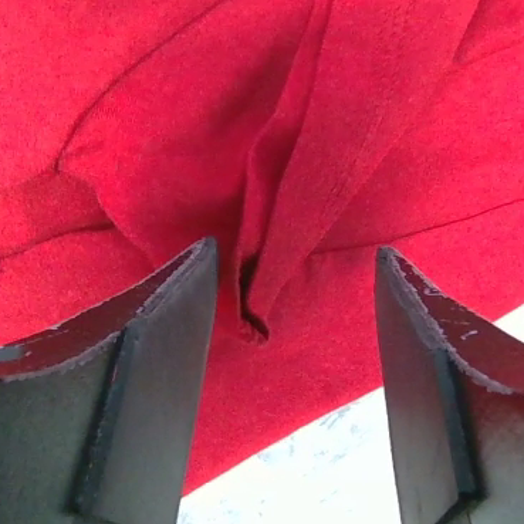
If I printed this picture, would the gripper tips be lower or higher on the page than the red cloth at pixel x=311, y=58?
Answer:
The gripper tips are lower in the picture.
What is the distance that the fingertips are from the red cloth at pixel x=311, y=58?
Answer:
Around 64 mm to the red cloth at pixel x=311, y=58.
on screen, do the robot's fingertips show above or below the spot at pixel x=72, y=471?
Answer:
The robot's fingertips appear above the spot at pixel x=72, y=471 in the photo.
